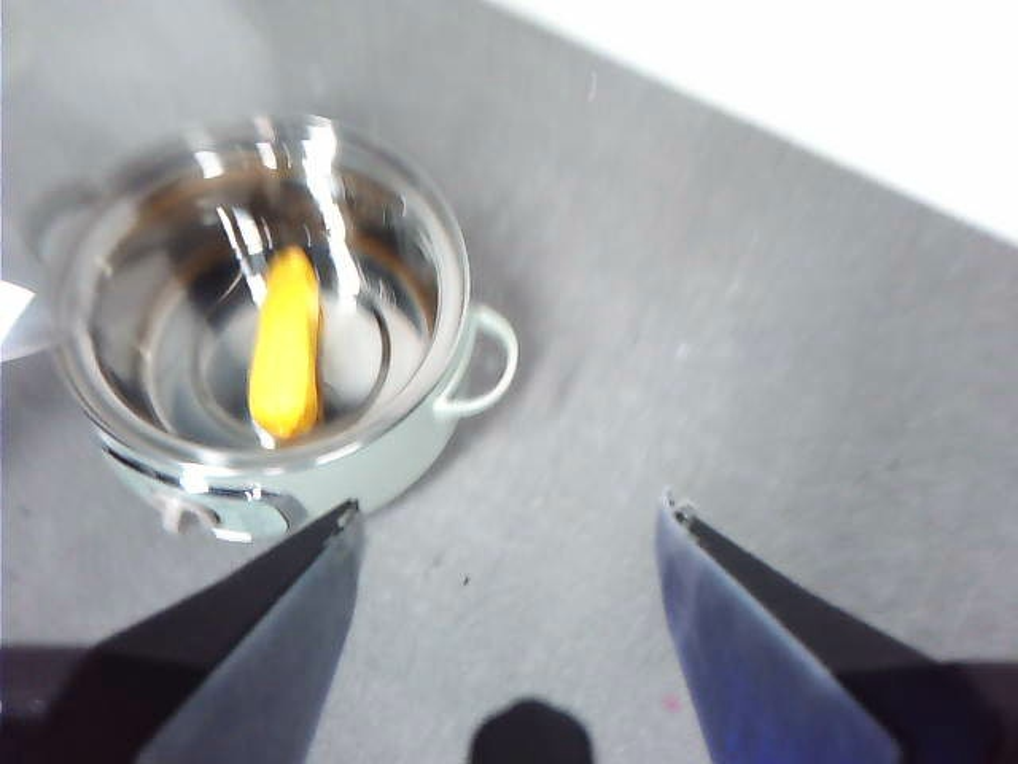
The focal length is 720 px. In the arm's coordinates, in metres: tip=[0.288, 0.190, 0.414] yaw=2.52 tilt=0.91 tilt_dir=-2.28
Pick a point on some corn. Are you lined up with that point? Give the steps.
Corn: pixel (288, 344)
Spot straight below the gripper: (442, 733)
Gap right in the picture ≈ -0.118 m
Gap up in the picture ≈ 0.217 m
Picture right, in the arm's axes = (cos(yaw), sin(yaw)) = (cos(2.52), sin(2.52)) = (-0.813, 0.582)
Picture up, in the arm's axes = (-sin(yaw), cos(yaw)) = (-0.582, -0.813)
Move = gap right × picture right + gap up × picture up = -0.118 × (-0.813, 0.582) + 0.217 × (-0.582, -0.813) = (-0.030, -0.245) m
New position = tip + move = (0.288, 0.190) + (-0.030, -0.245) = (0.258, -0.055) m
Distance to move = √((-0.030)² + (-0.245)²) = 0.247 m
Lined up (within 0.02 m)? 0.247 ≥ 0.02, so no
